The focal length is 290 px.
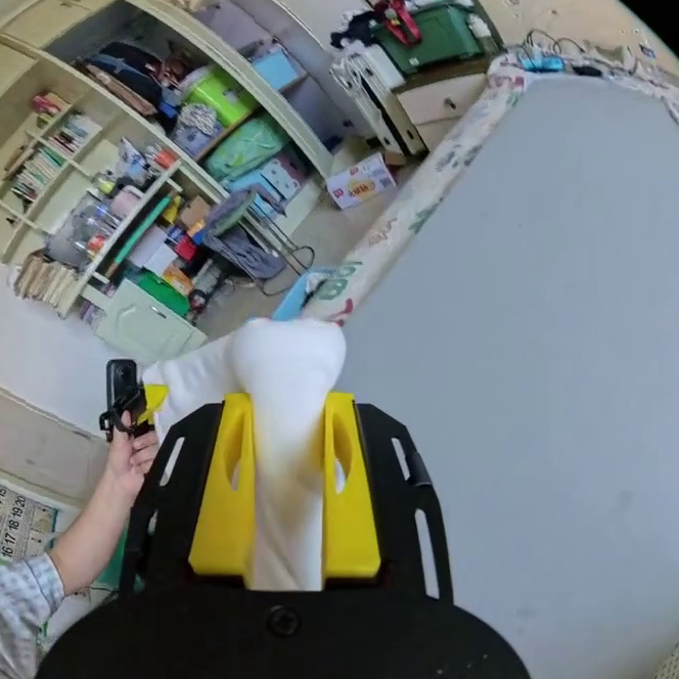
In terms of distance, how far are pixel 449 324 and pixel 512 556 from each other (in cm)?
25.9

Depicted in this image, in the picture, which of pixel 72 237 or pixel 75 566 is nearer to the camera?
pixel 75 566

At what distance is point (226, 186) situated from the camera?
7.257 ft

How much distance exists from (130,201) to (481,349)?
8.020 ft

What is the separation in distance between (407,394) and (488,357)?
0.10m

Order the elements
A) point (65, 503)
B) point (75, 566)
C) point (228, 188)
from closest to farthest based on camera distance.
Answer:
point (75, 566) < point (65, 503) < point (228, 188)

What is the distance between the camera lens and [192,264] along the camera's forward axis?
2.52 metres

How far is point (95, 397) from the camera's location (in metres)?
2.35

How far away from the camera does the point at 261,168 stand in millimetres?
2359

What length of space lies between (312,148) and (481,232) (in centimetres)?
242.7

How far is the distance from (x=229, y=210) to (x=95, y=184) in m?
1.58

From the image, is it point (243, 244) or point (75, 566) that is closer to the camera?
point (75, 566)

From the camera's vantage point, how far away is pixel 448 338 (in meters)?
0.34

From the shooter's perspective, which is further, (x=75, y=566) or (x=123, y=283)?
(x=123, y=283)

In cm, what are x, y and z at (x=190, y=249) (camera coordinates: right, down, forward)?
(-132.6, -89.0, 241.7)

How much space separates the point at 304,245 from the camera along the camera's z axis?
2.26 metres

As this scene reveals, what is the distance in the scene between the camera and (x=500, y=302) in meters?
0.33

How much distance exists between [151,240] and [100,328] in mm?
891

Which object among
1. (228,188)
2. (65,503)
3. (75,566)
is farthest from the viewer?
(228,188)

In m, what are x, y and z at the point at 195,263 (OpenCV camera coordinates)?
(-1.336, -0.781, 2.541)

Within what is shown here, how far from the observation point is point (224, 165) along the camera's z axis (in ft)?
7.00

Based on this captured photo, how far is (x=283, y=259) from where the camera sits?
225.6 centimetres

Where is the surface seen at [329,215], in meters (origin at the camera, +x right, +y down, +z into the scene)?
(-0.056, -1.028, 2.329)
